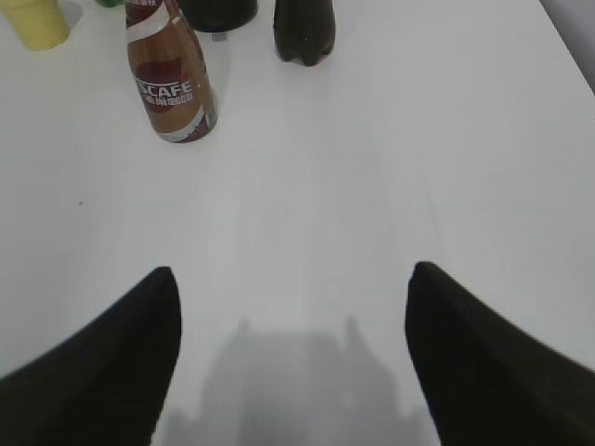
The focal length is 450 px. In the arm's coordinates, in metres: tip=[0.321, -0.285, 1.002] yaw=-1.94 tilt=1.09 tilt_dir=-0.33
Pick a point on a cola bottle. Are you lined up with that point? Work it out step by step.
Cola bottle: at (209, 16)
Spot straight below the gripper: (315, 429)
Gap right in the image ~ -0.086 m
Gap up in the image ~ 0.372 m
Image right, in the arm's axes = (cos(yaw), sin(yaw)) = (cos(-1.94), sin(-1.94)) = (-0.361, -0.933)
Image up, in the arm's axes = (-sin(yaw), cos(yaw)) = (0.933, -0.361)
Move = gap right * image right + gap up * image up = -0.086 * (-0.361, -0.933) + 0.372 * (0.933, -0.361) = (0.378, -0.054) m
New position = tip + move = (0.321, -0.285) + (0.378, -0.054) = (0.699, -0.339) m
Distance to move = sqrt(0.378**2 + (-0.054)**2) = 0.382 m
Lined up (within 0.02 m)? 0.382 >= 0.02, so no
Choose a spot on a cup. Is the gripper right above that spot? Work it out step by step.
Cup: at (40, 27)
Spot straight below the gripper: (315, 429)
Gap right in the image ~ -0.245 m
Gap up in the image ~ 0.356 m
Image right, in the arm's axes = (cos(yaw), sin(yaw)) = (cos(-1.94), sin(-1.94)) = (-0.361, -0.933)
Image up, in the arm's axes = (-sin(yaw), cos(yaw)) = (0.933, -0.361)
Move = gap right * image right + gap up * image up = -0.245 * (-0.361, -0.933) + 0.356 * (0.933, -0.361) = (0.421, 0.100) m
New position = tip + move = (0.321, -0.285) + (0.421, 0.100) = (0.742, -0.185) m
Distance to move = sqrt(0.421**2 + 0.100**2) = 0.433 m
Lined up (within 0.02 m)? 0.433 >= 0.02, so no
